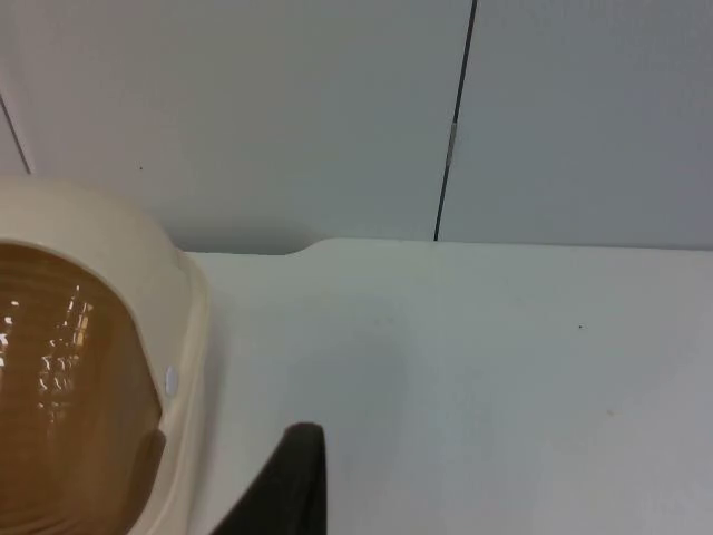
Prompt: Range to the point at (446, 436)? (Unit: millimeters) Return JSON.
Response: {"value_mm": 553}

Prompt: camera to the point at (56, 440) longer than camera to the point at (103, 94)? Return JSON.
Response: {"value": false}

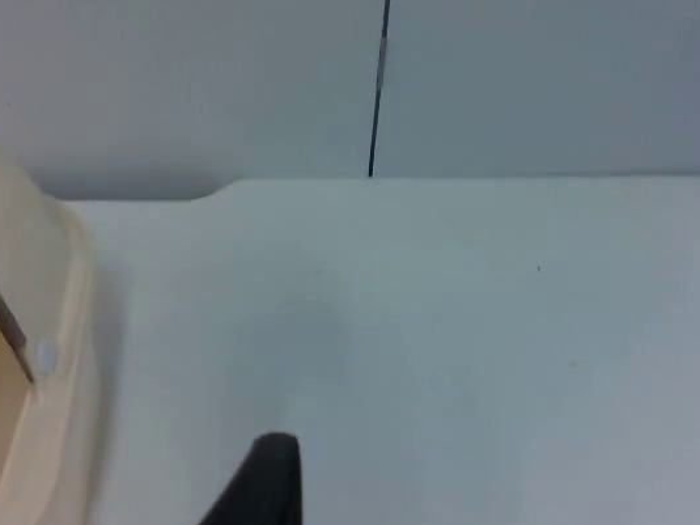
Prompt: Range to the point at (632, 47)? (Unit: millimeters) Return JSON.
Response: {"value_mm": 616}

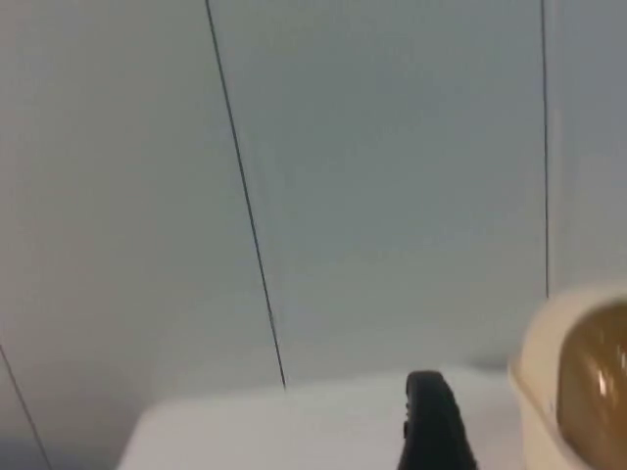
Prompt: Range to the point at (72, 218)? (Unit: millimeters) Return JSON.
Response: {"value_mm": 720}

